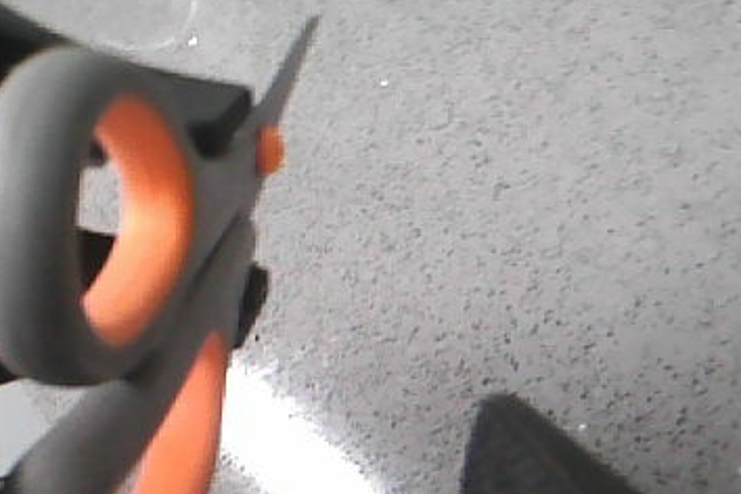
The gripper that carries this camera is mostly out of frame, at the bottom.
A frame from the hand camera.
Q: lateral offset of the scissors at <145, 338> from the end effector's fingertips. 1.0 centimetres left
